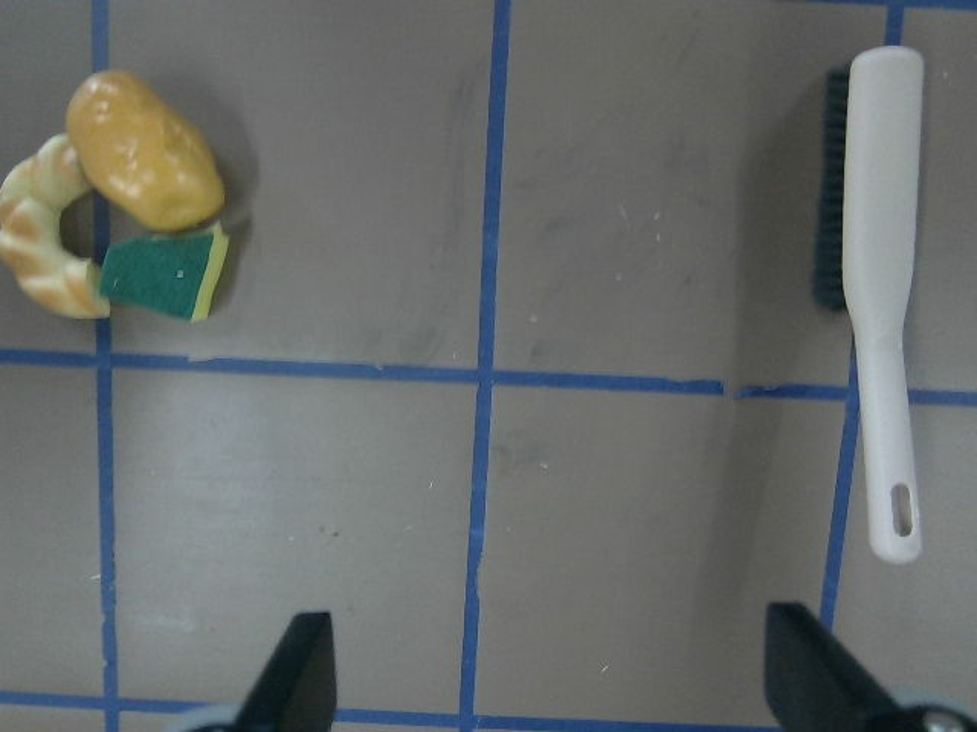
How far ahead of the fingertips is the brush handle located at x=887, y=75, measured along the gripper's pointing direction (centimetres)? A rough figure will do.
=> Around 24 centimetres
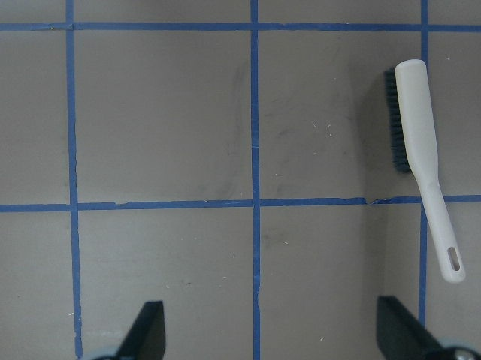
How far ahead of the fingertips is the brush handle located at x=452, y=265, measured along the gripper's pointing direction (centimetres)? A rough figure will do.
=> Around 24 centimetres
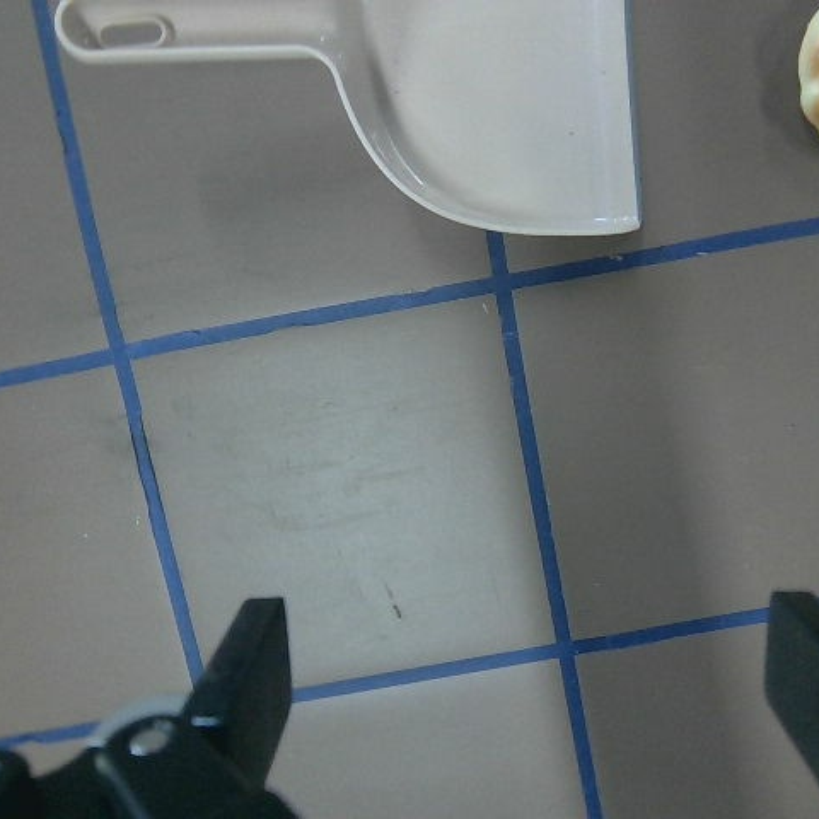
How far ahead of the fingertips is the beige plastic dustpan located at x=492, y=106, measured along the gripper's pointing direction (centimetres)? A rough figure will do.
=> Around 34 centimetres
